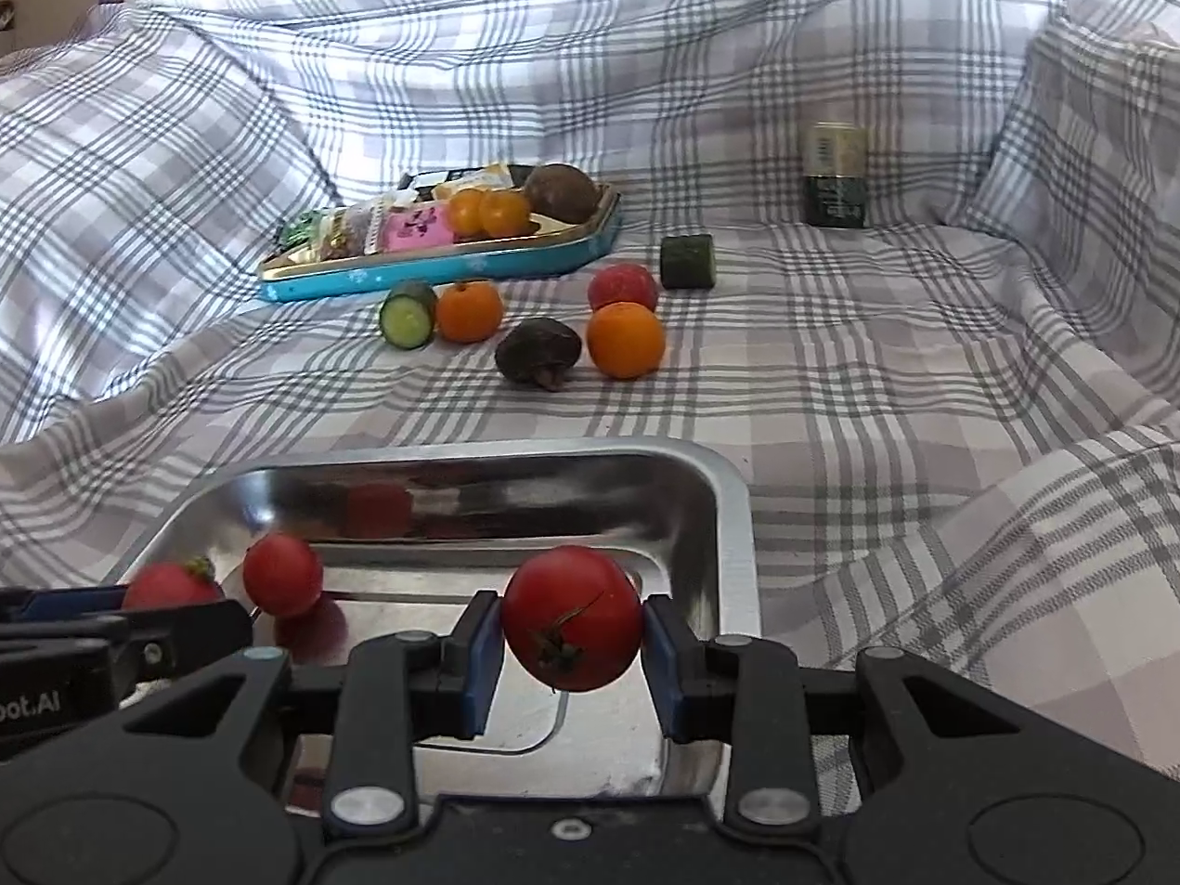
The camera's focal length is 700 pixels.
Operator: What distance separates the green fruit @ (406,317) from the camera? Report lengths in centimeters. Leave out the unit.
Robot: 41.8
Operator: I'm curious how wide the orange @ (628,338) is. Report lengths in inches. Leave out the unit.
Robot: 1.6
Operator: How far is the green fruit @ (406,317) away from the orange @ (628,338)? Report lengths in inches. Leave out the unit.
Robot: 5.9
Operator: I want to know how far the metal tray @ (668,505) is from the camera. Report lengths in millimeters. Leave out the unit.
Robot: 264
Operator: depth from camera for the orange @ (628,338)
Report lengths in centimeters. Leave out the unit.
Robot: 34.9
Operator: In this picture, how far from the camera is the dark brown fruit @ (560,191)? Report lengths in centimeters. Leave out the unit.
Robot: 52.6
